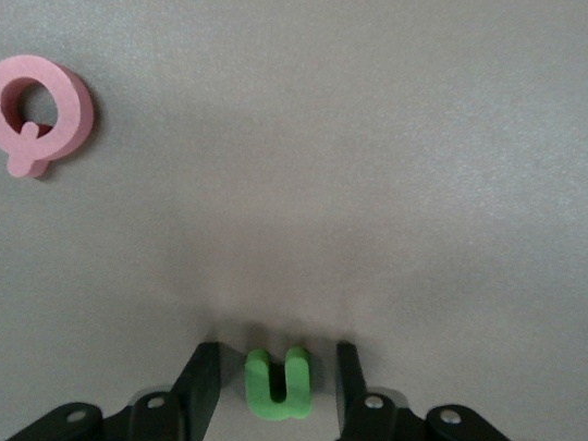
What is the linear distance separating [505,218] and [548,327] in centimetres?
4.5

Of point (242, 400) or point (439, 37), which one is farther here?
point (242, 400)

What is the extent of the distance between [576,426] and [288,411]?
111 mm

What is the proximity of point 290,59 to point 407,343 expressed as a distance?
0.352 ft

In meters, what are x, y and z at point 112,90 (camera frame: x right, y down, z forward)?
(-0.060, -0.043, 0.140)

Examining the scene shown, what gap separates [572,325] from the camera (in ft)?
0.494

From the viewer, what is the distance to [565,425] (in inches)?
6.18

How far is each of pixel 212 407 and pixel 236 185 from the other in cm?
7.9

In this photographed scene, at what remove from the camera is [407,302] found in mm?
150

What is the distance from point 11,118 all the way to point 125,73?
3.9cm

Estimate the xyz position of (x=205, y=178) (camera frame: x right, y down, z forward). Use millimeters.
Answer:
(-30, -14, 144)

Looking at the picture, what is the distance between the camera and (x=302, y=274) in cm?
14.9

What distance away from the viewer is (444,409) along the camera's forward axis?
0.110 m

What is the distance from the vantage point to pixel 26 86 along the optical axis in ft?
0.457

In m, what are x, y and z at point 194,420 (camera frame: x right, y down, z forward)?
(-0.030, 0.060, 0.125)

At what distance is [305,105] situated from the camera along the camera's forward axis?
0.458 feet

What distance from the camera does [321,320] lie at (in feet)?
0.497

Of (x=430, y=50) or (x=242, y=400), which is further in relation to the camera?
(x=242, y=400)

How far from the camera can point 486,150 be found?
14.1cm

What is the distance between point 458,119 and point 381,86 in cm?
2.8
